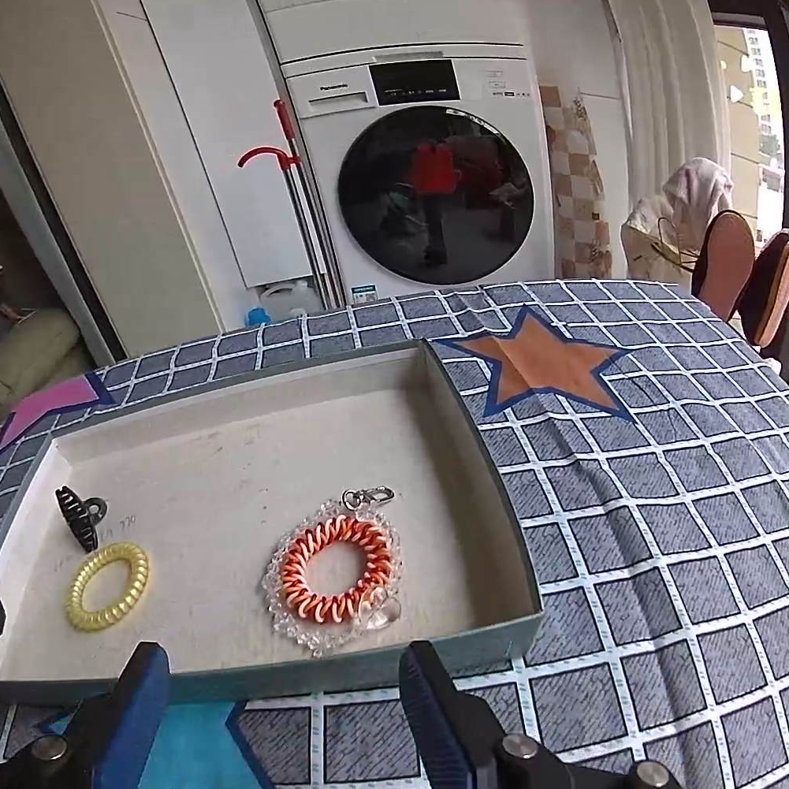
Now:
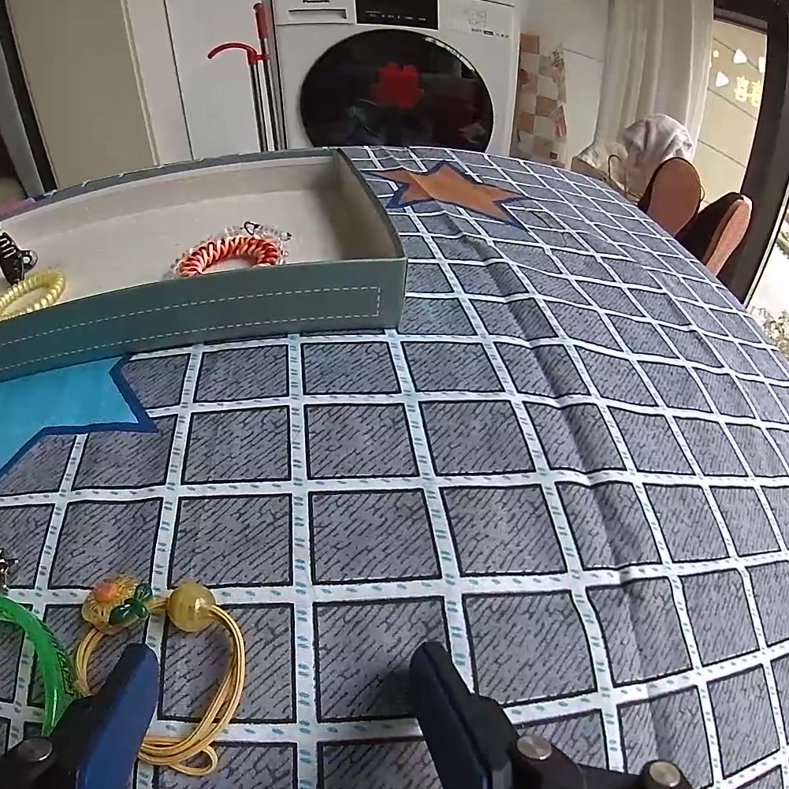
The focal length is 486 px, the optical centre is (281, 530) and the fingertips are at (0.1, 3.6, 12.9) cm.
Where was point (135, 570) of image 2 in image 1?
out of view
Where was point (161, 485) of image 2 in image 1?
out of view
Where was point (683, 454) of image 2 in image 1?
[781, 740]
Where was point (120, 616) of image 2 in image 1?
out of view
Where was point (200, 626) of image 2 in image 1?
out of view
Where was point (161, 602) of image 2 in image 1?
out of view
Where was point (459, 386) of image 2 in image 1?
[585, 739]
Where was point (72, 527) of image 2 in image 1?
out of view
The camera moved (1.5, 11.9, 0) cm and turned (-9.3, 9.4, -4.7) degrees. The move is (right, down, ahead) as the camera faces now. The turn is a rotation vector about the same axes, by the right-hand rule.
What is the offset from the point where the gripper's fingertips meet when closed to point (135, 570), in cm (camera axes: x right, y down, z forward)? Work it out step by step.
Match in image 1: out of view, so can't triangulate
Depth by eye ≈ 14.7 cm
Right of the camera = (x - centre x) · depth / focal length = (135 - 281) · 14.7 / 486 = -4.4 cm
Down from the camera = (y - centre y) · depth / focal length = (570 - 530) · 14.7 / 486 = 1.2 cm
Offset = (right, down, depth) - fingertips = (-4.4, 1.2, 14.7) - (0.1, 3.6, 12.9) = (-4.5, -2.4, 1.8) cm
If I closed now, would that point be between the fingertips? no
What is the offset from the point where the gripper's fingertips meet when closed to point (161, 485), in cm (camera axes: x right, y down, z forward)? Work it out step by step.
Match in image 1: out of view, so can't triangulate
Depth by eye ≈ 16.3 cm
Right of the camera = (x - centre x) · depth / focal length = (161 - 281) · 16.3 / 486 = -4.0 cm
Down from the camera = (y - centre y) · depth / focal length = (485 - 530) · 16.3 / 486 = -1.5 cm
Offset = (right, down, depth) - fingertips = (-4.0, -1.5, 16.3) - (0.1, 3.6, 12.9) = (-4.1, -5.1, 3.4) cm
If I closed now, would that point be between the fingertips? no
